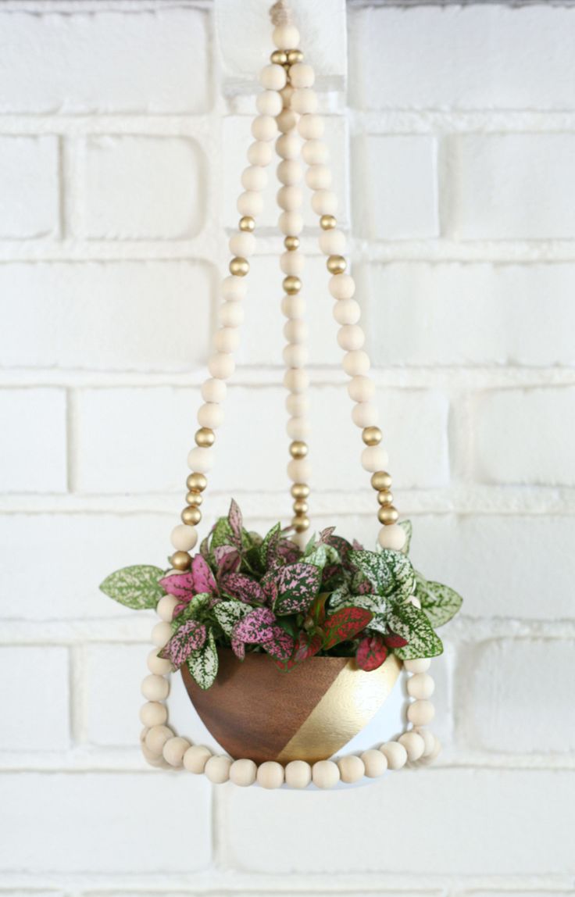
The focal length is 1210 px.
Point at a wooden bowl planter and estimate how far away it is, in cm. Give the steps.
Location: (289, 704)
Opposite edges: (198, 711), (386, 697)
Size in pixels = sqrt((386 - 198)^2 + (711 - 697)^2) = 189 px
True size ≈ 12.9 cm
Distance from the camera = focal length * true size / size in pixels = 1210 * 12.9 / 189 = 82.6 cm
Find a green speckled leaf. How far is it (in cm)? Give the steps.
Location: (134, 587)
Opposite edges: (100, 587), (161, 586)
Size in pixels = sqrt((161 - 100)^2 + (587 - 586)^2) = 61 px
True size ≈ 4.6 cm
Distance from the camera = focal length * true size / size in pixels = 1210 * 4.6 / 61 = 91.2 cm
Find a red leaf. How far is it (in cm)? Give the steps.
Location: (344, 625)
Opposite edges: (323, 640), (369, 611)
Size in pixels = sqrt((369 - 323)^2 + (640 - 611)^2) = 54 px
True size ≈ 3.7 cm
Distance from the camera = focal length * true size / size in pixels = 1210 * 3.7 / 54 = 82.9 cm
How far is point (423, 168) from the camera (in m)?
1.107
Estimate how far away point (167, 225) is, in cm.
110.4
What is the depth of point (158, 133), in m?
1.102
